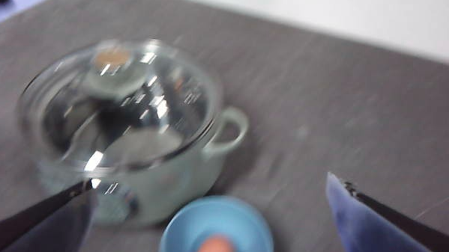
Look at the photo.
### State the up/down offset of the plate at (184, 237) from the gripper's pointing line in the gripper's own frame. Round it. Don't use digits.
down by twenty centimetres

### which way to nudge the arm for the steamer at (130, 139), left or right
left

### Does the end effector need a leftward or rightward shift to align with the plate at (184, 237)?
left

### Approach-axis distance from fingertips to the plate at (184, 237), please. Round it. Don't use digits.
twenty-one centimetres

### Along the gripper's axis, how far is the steamer at (130, 139) ahead of the jaws? Round it. Don't use digits.
thirty-seven centimetres

